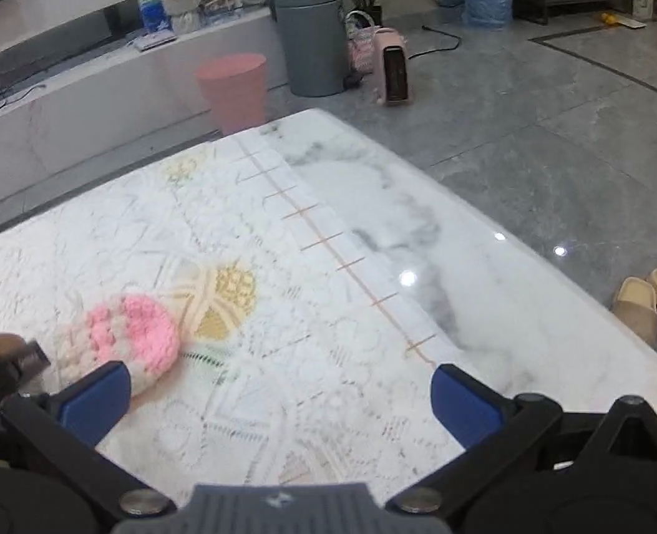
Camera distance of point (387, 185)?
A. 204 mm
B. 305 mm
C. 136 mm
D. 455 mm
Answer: D
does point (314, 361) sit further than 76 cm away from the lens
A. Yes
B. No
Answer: B
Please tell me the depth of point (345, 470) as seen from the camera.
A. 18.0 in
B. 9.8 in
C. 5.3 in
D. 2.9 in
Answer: B
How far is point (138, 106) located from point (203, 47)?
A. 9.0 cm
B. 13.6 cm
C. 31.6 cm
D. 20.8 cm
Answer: C
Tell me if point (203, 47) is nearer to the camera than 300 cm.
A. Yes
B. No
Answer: A
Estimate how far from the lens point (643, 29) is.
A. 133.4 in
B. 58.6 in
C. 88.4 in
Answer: C
